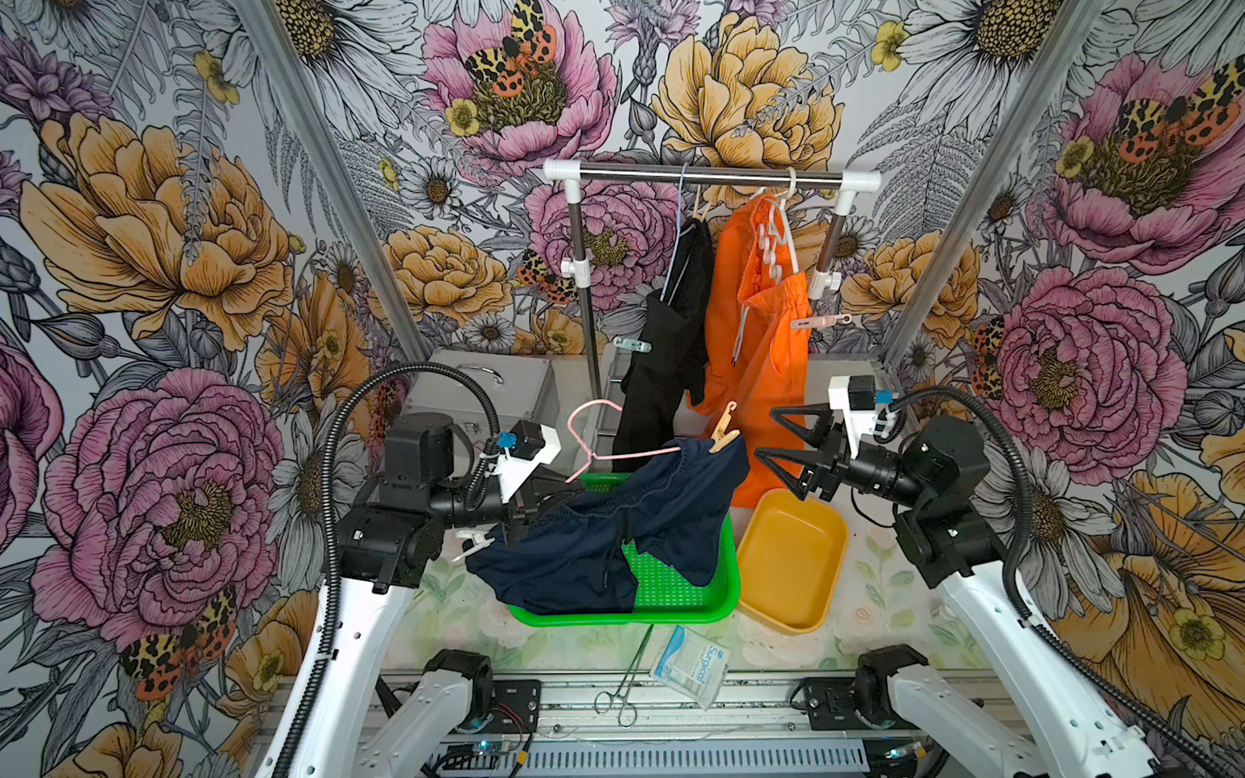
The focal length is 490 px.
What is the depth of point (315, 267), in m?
0.871
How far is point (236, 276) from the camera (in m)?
0.696
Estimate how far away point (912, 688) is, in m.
0.611
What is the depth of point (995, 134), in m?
0.870
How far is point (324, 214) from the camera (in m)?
0.898
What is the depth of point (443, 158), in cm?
89.8
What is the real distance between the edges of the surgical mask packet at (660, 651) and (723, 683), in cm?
10.7
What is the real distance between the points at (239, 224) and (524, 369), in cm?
48.8
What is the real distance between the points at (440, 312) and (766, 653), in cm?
99.0
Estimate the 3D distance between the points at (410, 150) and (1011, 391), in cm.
116.4
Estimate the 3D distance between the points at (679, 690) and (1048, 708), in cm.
48.5
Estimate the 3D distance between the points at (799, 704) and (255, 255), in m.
1.067
